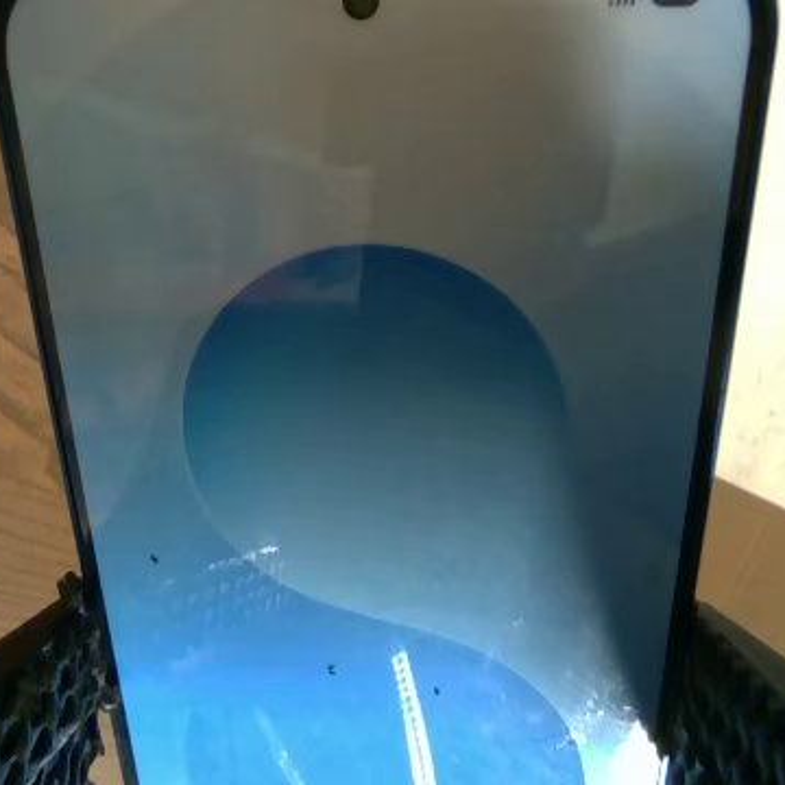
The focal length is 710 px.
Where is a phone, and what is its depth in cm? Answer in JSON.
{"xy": [382, 210], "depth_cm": 6.9}
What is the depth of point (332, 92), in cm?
6.6
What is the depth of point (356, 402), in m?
0.075
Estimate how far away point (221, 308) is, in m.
0.074
